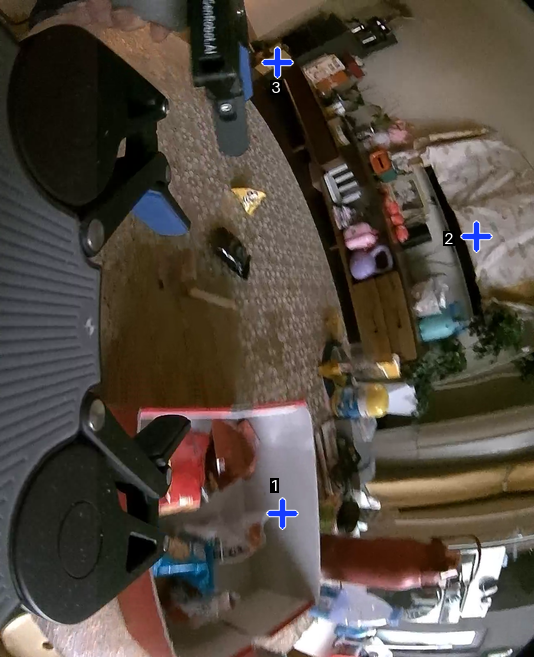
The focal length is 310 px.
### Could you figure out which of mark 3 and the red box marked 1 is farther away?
mark 3

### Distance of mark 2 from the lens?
55.2 in

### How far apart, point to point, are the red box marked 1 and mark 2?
70.8 in

